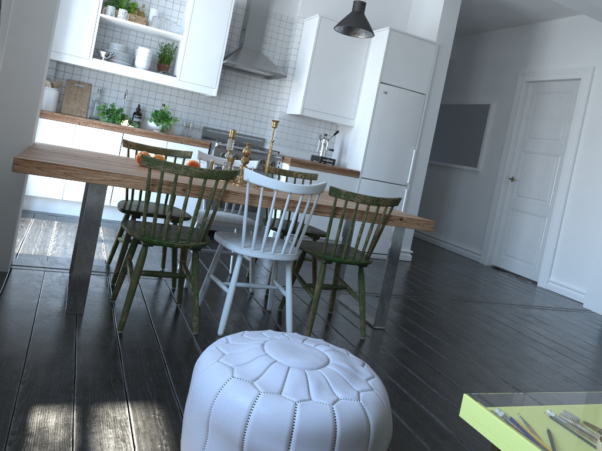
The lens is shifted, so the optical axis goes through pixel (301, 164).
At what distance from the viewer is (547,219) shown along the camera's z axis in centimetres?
589

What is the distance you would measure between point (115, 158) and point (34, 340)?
1.24 m

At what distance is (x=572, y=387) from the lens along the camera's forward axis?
281 cm

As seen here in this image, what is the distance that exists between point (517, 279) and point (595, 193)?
130 cm

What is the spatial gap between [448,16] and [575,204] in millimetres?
2439

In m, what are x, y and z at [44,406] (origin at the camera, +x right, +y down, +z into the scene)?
(-0.84, 0.79, 1.69)

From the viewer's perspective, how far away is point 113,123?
4684 millimetres

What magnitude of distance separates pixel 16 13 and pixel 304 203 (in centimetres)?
184

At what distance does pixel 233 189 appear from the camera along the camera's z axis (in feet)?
8.64

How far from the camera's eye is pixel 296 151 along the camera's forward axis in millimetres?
5748

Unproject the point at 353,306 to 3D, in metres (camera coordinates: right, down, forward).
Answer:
(0.35, 0.96, 3.48)

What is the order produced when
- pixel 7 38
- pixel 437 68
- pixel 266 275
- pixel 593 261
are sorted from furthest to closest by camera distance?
pixel 437 68 → pixel 593 261 → pixel 266 275 → pixel 7 38

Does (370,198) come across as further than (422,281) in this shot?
No

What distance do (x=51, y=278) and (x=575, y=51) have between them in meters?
5.72

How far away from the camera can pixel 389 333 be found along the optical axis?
312cm

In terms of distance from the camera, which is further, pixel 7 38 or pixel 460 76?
pixel 460 76

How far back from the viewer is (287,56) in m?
5.70

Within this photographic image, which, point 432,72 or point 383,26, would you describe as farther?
point 383,26

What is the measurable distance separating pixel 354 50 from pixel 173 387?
4.19 m

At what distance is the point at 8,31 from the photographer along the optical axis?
2.74 meters

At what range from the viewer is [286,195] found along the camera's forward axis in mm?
2917

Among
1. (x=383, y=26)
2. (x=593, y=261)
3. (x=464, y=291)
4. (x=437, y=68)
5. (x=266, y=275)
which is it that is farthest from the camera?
(x=383, y=26)

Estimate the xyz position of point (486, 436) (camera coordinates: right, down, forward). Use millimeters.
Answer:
(485, 715, 1355)
